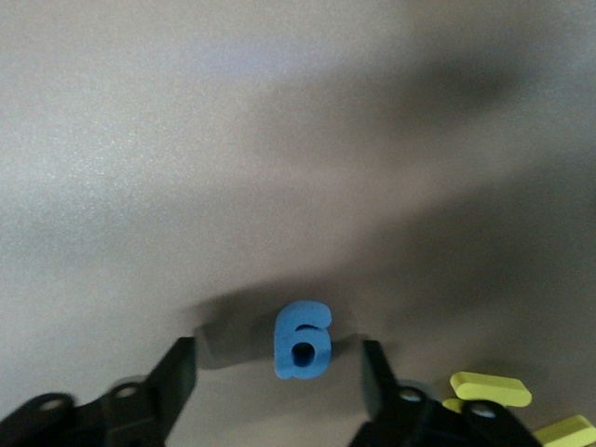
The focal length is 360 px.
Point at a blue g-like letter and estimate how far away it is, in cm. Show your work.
Pixel: (301, 339)
Opposite edges: (302, 301), (302, 378)
Apparent span = 378 − 301 = 77 px
Real span ≈ 3.2 cm
Distance from the camera = focal length × real span / apparent span = 360 × 3.2 / 77 = 15.0 cm
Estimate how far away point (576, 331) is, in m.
0.156
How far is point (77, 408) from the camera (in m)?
0.108
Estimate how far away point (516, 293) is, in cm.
15.1
